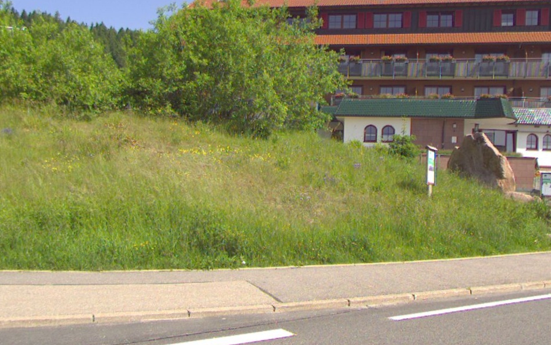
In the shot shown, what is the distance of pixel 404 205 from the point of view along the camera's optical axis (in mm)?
11563

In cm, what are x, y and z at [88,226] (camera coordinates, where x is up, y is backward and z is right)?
(-81, -867, -288)

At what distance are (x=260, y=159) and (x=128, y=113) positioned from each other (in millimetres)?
5315

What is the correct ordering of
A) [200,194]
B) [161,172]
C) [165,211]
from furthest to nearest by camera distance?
[161,172], [200,194], [165,211]

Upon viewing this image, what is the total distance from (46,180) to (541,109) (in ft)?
137

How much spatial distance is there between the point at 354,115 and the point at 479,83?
482 inches

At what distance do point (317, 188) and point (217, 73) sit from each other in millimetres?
7443

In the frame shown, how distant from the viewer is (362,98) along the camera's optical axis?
42441mm

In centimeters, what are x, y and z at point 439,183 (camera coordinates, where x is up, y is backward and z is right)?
(-31, -1656, 464)

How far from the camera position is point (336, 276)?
26.1 feet

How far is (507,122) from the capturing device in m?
45.1

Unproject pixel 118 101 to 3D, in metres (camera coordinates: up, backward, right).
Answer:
(2.34, -19.47, -5.42)

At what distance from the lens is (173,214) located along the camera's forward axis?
31.8ft

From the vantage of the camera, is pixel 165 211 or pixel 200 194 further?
pixel 200 194

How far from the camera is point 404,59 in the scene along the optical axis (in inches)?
1911

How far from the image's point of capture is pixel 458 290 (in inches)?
306

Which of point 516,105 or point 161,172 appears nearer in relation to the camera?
point 161,172

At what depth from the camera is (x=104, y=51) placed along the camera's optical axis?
1926 centimetres

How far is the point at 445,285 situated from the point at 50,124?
11286mm

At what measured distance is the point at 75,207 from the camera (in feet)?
31.2

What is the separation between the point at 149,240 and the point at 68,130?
676cm

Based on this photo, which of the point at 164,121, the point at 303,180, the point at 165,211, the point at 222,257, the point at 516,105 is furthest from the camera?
the point at 516,105
